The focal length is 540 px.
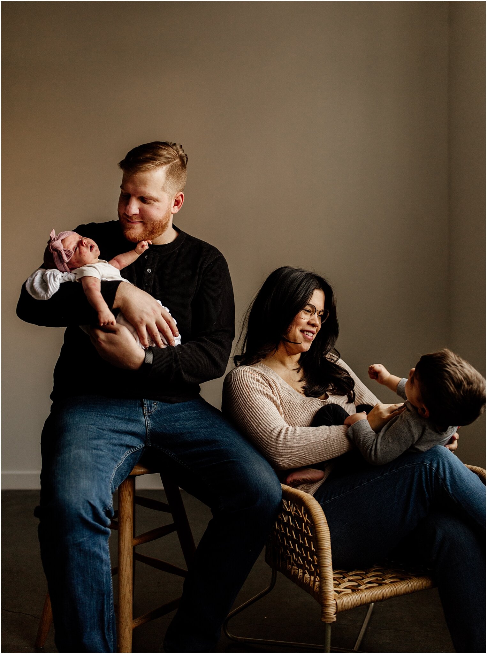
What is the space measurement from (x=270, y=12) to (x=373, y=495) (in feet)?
10.3

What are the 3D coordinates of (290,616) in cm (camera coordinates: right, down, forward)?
(17, 105, 198)

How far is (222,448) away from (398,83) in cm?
275

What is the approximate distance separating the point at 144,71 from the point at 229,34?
0.59 m

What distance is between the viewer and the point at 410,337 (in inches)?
131

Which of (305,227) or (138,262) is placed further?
(305,227)

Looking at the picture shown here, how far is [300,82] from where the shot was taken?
340 cm

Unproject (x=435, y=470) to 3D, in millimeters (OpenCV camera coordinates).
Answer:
(486, 365, 1381)

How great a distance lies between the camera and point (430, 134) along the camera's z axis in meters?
3.28

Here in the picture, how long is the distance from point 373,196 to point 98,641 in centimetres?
285

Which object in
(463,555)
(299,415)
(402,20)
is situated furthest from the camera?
(402,20)

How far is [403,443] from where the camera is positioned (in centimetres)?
139

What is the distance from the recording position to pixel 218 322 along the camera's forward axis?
5.54 ft

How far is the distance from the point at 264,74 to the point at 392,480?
2834mm

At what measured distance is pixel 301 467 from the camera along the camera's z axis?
1.58m

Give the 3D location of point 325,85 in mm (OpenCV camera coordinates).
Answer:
(508, -1501, 3385)

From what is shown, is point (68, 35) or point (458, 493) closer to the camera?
point (458, 493)

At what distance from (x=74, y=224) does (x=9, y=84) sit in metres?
1.02

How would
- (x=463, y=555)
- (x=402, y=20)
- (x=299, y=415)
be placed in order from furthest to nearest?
(x=402, y=20) → (x=299, y=415) → (x=463, y=555)

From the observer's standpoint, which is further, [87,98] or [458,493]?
[87,98]

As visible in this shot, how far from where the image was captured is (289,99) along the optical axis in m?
3.41

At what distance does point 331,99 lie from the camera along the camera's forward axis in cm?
338

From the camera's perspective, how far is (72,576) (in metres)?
1.20
